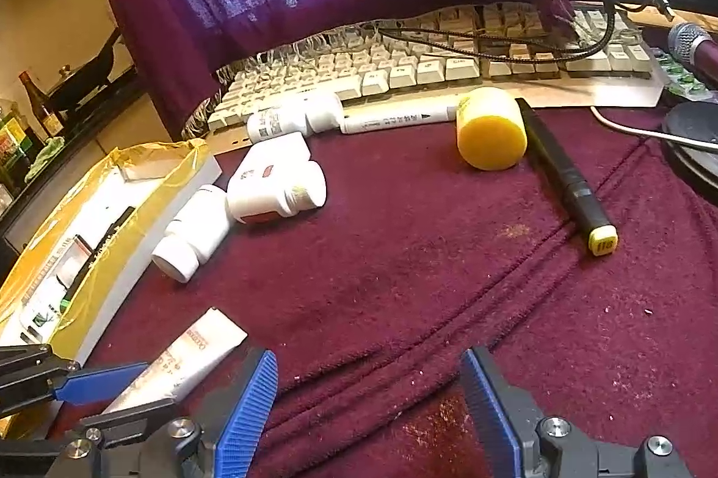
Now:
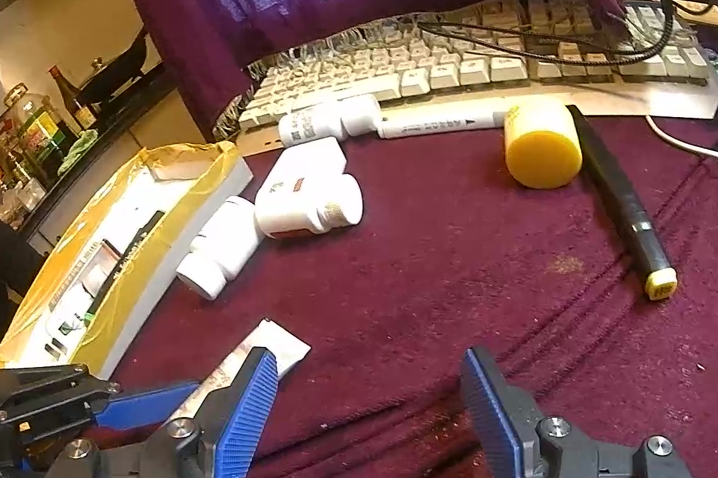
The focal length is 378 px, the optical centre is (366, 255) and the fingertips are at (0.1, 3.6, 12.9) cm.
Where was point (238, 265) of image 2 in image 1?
[210, 248]
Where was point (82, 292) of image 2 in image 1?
[56, 284]
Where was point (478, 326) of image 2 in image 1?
[436, 286]
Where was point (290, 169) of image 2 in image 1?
[259, 160]
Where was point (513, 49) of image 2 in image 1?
[467, 51]
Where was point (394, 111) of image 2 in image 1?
[355, 109]
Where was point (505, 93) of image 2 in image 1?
[458, 90]
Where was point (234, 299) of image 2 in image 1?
[206, 281]
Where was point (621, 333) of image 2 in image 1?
[568, 285]
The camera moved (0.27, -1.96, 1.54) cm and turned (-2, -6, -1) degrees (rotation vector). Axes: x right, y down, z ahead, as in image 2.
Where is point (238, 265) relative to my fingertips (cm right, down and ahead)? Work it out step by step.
Match in image 1: (210, 248)
Lens distortion: small
Without the rotation = (210, 248) rotated by (2, 6, 1) degrees = (255, 233)
Shift in y = 233 - 265 = -32 px
Pixels from centre = 233 - 255 = -22 px
Depth = (focal length * move down - pixels from centre * move ahead) / shift = (378 * (-1.96) - (-22) * 1.54) / (-32) = (-740.88 - (-33.88)) / (-32) = -707 / (-32) = 22.1 cm
Right of the camera: about -7.9 cm
Down from the camera: about 0.6 cm
From the fingertips = (right, down, depth) - fingertips = (-7.9, 0.6, 22.1) - (0.1, 3.6, 12.9) = (-8.0, -3.0, 9.2) cm
Is that point where the fingertips would close? no
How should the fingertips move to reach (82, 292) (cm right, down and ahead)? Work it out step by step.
Match in image 1: (56, 284)
Lens distortion: too large to triangulate
Estimated depth: about 24.8 cm
Right of the camera: about -23.7 cm
Down from the camera: about 3.0 cm
From the fingertips = (right, down, depth) - fingertips = (-23.7, 3.0, 24.8) - (0.1, 3.6, 12.9) = (-23.8, -0.6, 11.9) cm
Is that point where the fingertips would close? no
